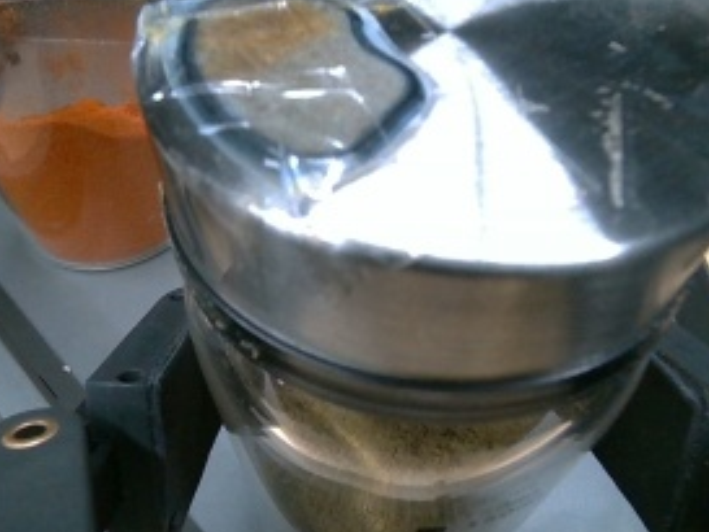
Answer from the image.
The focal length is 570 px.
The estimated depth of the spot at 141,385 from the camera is 0.068 metres.
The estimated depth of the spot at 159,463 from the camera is 0.070 metres.
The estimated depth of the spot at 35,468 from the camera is 0.058 metres.
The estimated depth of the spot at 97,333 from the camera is 0.168 metres.
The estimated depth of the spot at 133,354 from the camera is 0.074 metres.
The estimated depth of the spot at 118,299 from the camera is 0.175 metres.
